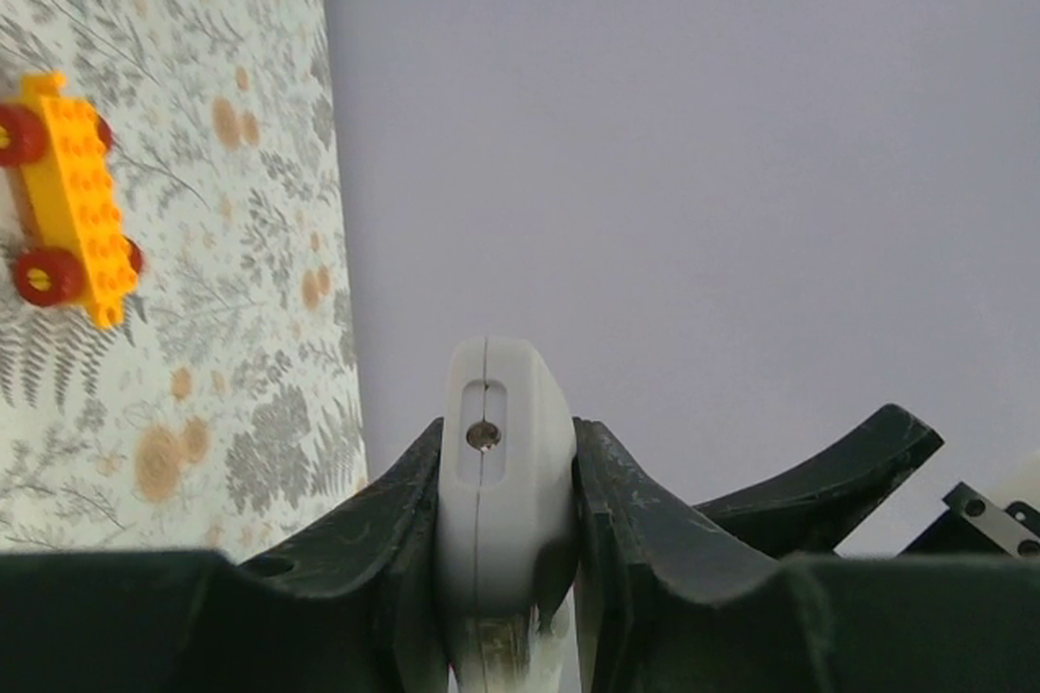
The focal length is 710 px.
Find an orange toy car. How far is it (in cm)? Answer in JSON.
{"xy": [41, 133], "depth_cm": 31.2}
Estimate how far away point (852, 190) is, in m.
0.752
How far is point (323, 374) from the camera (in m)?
0.688
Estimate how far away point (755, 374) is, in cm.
77.7
